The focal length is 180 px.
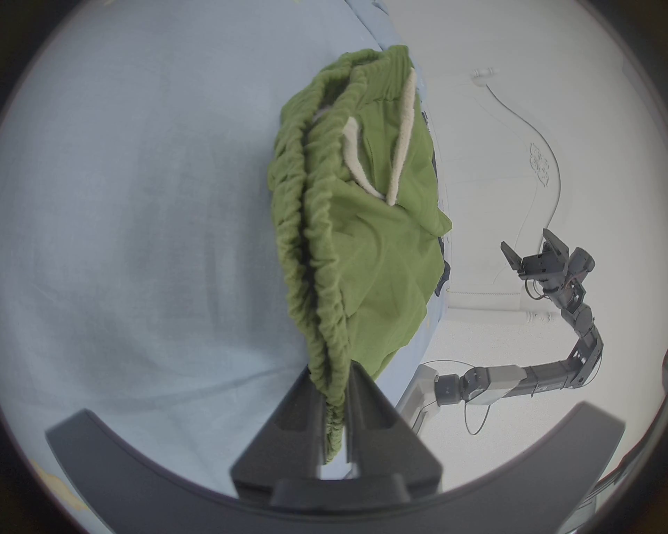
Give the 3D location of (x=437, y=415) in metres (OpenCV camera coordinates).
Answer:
(0.286, 0.408, 0.365)

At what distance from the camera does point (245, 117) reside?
0.067 meters

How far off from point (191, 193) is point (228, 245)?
0.025 m

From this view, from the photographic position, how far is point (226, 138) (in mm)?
62

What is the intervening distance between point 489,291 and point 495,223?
310 millimetres

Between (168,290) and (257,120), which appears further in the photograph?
(257,120)

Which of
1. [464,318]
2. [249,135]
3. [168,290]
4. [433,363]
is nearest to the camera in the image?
[168,290]

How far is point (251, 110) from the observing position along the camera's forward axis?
0.225ft

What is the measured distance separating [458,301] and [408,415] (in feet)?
2.109

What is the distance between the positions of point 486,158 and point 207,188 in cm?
109.5

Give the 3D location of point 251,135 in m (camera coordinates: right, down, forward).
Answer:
(-0.040, -0.065, 0.072)

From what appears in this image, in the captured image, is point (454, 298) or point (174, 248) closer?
point (174, 248)

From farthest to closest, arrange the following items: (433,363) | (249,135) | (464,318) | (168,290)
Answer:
(464,318) → (433,363) → (249,135) → (168,290)

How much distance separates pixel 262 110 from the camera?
2.91 inches

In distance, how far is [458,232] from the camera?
2.447 ft

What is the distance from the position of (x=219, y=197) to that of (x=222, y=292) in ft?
0.128

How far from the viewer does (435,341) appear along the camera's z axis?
0.622 meters

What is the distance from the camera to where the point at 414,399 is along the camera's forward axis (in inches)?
13.70

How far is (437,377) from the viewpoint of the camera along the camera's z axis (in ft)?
1.345

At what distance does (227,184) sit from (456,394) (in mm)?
574

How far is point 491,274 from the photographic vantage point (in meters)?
0.658

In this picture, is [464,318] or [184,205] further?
[464,318]

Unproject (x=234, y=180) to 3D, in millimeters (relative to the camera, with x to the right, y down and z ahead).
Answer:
(-43, -38, 68)
